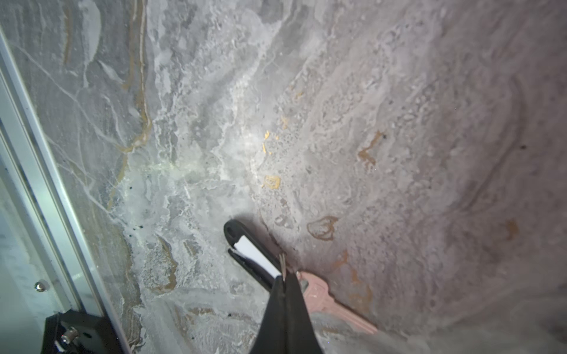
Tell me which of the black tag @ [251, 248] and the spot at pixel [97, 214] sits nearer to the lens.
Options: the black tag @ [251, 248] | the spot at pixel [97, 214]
the black tag @ [251, 248]
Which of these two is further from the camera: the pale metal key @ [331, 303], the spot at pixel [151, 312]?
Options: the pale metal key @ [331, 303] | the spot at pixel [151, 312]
the spot at pixel [151, 312]
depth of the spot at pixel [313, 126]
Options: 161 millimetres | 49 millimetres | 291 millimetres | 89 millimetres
89 millimetres
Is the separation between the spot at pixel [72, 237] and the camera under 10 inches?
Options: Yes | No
Yes
